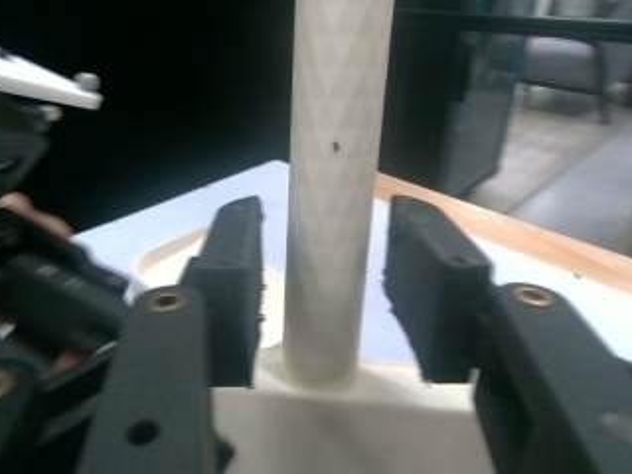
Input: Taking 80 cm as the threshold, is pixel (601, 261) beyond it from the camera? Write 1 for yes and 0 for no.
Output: 0
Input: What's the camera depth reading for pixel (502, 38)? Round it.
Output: About 162 cm.
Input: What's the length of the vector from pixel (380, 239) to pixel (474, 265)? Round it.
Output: About 37 cm.
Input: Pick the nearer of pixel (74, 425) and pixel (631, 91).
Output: Pixel (74, 425).
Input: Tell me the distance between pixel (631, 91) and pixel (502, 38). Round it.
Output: About 283 cm.
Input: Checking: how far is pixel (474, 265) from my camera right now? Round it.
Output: About 8 cm.
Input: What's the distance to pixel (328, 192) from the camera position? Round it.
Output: About 9 cm.
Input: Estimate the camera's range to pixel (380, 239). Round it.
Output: About 44 cm.
